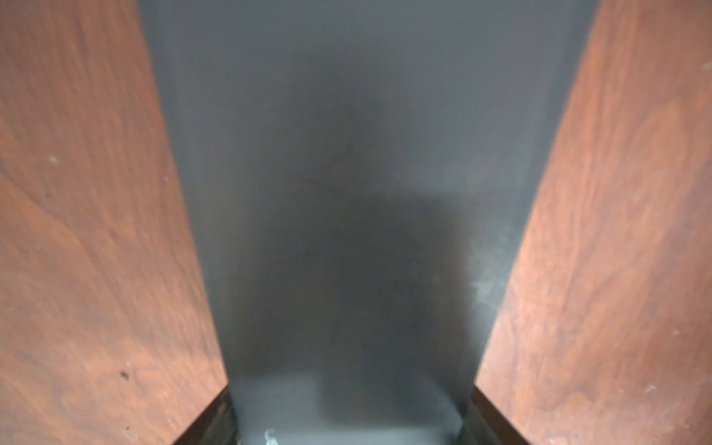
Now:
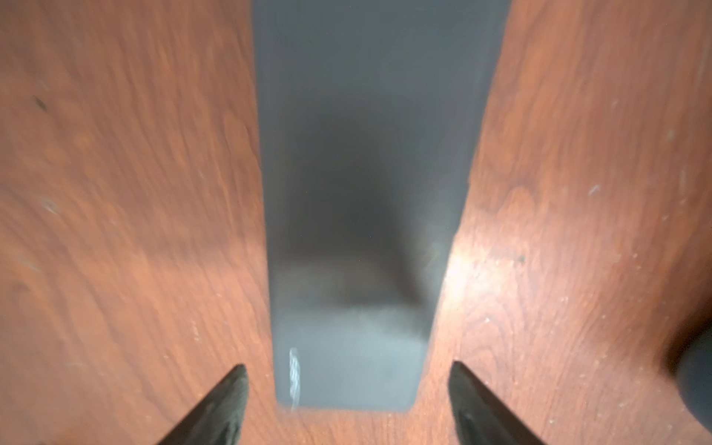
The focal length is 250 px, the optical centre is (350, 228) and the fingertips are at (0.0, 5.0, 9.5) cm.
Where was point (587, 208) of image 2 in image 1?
[642, 400]
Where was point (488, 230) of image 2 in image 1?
[544, 422]
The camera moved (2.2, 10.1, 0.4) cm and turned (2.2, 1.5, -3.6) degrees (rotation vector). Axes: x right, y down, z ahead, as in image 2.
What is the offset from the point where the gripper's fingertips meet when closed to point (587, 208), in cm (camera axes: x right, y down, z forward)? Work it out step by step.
Same point in image 1: (642, 400)
Lens distortion: small
With the camera's turn undone = (642, 400) rotated by (-2.2, -1.5, 3.6) degrees = (623, 427)
Shift in y = 427 - 208 = 219 px
Pixels from centre = 427 - 228 = 199 px
Depth = (focal length * move down - pixels from centre * move ahead) / shift = (250 * 10.1 - 199 * 0.4) / 219 = (2525 - 79.6) / 219 = 2445.4 / 219 = 11.2 cm
Right of the camera = (x - centre x) * depth / focal length = (587 - 350) * 11.2 / 250 = 10.6 cm
Down from the camera = (y - centre y) * depth / focal length = (208 - 228) * 11.2 / 250 = -0.9 cm
Offset = (right, down, depth) - fingertips = (10.6, -0.9, 11.2) - (0.0, 5.0, 9.5) = (10.6, -5.9, 1.7) cm
Between the fingers? no
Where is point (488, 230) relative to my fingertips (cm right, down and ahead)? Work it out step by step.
Same point in image 1: (544, 422)
Lens distortion: small
With the camera's turn undone = (544, 422) rotated by (-2.2, -1.5, 3.6) degrees = (527, 446)
Shift in y = 446 - 230 = 216 px
Pixels from centre = 446 - 228 = 218 px
Depth = (focal length * move down - pixels from centre * move ahead) / shift = (250 * 10.1 - 218 * 0.4) / 216 = (2525 - 87.2) / 216 = 2437.8 / 216 = 11.3 cm
Right of the camera = (x - centre x) * depth / focal length = (488 - 350) * 11.3 / 250 = 6.2 cm
Down from the camera = (y - centre y) * depth / focal length = (230 - 228) * 11.3 / 250 = 0.1 cm
Offset = (right, down, depth) - fingertips = (6.2, 0.1, 11.3) - (0.0, 5.0, 9.5) = (6.2, -4.9, 1.8) cm
Between the fingers? no
